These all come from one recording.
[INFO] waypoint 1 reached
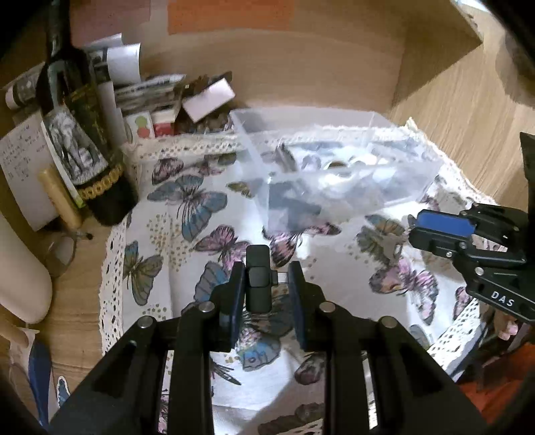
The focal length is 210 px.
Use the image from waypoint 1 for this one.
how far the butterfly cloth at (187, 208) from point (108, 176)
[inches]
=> 3.9 in.
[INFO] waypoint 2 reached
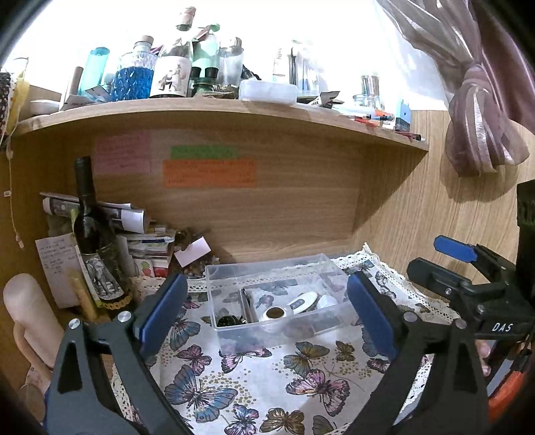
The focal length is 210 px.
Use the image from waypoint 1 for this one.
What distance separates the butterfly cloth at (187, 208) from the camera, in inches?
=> 8.3 in.
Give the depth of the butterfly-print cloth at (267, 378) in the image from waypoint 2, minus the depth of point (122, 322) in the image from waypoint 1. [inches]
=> 4.0 in.
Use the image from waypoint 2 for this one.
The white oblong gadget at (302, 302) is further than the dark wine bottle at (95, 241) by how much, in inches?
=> 5.8 in.
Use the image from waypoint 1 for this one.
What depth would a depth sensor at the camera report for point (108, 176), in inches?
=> 6.6 in.
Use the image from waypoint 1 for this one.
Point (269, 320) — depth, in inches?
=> 5.6 in.
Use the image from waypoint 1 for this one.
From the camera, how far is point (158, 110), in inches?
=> 8.1 in.
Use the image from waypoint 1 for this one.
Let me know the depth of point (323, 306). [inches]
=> 3.0 in.
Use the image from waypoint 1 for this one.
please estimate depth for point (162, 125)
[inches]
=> 8.7 in.
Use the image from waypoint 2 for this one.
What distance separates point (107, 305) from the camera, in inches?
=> 9.4 in.
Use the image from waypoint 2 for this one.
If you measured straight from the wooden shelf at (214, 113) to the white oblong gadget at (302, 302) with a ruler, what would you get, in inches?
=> 13.6 in.
